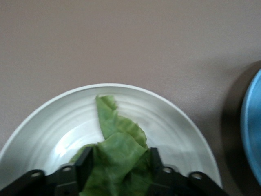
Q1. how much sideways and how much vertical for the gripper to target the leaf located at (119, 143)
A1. left by 0.1 centimetres; up by 2.7 centimetres

